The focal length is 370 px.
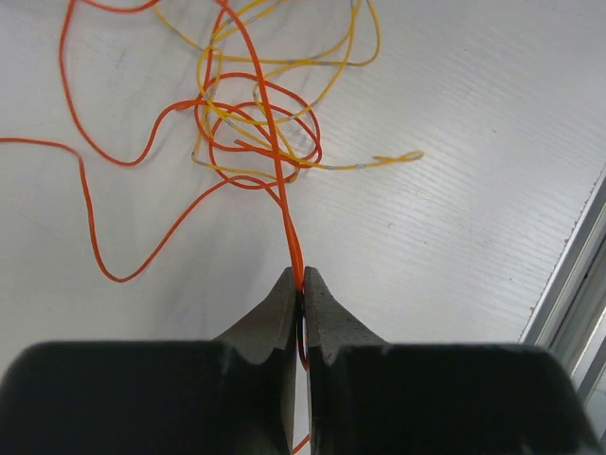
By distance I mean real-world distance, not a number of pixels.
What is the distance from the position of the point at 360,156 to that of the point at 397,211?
1.44 inches

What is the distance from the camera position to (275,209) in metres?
0.199

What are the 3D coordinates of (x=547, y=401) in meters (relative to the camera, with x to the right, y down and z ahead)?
(0.020, 0.013, 0.028)

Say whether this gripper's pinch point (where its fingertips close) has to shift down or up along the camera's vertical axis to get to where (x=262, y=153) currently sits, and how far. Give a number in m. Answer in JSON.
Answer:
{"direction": "up", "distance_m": 0.061}

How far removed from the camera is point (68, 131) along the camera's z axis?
19.1 centimetres

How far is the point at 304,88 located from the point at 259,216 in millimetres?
71

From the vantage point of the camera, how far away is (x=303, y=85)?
191 mm

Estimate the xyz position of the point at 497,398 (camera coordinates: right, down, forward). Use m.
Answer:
(0.017, 0.013, 0.030)

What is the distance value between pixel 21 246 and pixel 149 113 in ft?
0.322

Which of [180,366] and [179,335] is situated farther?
[179,335]

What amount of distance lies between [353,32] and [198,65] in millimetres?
82

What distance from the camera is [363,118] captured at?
19.5 centimetres

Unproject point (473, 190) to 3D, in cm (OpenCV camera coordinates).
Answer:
(10.2, -2.6, 20.4)

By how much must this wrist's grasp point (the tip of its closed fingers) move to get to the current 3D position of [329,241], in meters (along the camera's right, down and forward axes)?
(0.021, -0.014, 0.054)

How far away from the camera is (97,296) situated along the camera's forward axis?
0.202 m

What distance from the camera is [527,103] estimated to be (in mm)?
199

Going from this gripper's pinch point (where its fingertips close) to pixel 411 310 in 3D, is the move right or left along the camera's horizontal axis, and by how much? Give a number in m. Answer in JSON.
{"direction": "right", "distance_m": 0.070}

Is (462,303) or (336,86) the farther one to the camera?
(462,303)

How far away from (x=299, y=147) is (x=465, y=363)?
0.175m

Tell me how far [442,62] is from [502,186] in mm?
76

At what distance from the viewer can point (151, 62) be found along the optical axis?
0.188 meters

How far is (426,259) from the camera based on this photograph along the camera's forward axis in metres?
0.208

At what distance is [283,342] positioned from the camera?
77 millimetres

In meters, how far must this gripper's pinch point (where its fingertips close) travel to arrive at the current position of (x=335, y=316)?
0.057
